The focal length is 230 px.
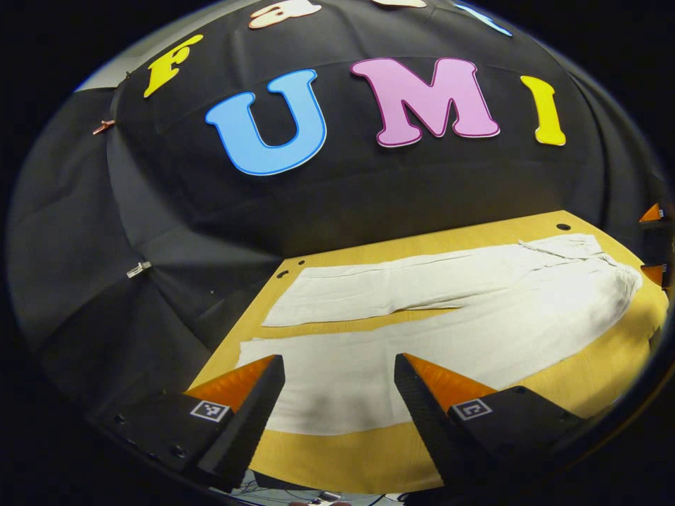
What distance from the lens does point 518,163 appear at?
0.426 m

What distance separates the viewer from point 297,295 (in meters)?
0.559

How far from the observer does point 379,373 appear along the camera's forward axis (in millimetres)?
285

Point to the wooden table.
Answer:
(347, 457)

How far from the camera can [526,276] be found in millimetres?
342

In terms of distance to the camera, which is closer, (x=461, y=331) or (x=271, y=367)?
(x=271, y=367)

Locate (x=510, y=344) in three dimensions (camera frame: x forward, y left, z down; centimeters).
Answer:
(23.5, -25.7, 15.4)

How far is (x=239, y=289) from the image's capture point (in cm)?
78.2

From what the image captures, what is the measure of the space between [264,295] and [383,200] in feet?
1.485

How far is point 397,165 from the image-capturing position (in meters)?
0.506

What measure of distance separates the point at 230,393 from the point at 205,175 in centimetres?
67.7

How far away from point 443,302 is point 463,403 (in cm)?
34.0

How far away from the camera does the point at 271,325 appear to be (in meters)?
0.471

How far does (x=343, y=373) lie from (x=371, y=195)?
1.569 ft

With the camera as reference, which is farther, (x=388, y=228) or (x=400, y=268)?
(x=388, y=228)

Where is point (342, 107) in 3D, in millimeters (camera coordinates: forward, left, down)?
(427, -9, -388)

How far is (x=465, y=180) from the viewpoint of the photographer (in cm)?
50.1

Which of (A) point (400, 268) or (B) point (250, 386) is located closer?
(B) point (250, 386)

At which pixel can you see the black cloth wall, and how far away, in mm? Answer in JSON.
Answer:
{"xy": [382, 197], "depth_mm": 575}

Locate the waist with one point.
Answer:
(614, 281)
